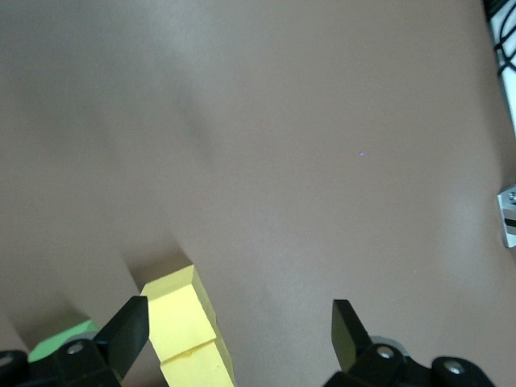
the yellow end block at (181,314) forward offset from the gripper tips along the gripper's axis = 13.0 cm.
the yellow end block at (181,314) left-right relation to gripper = Left.
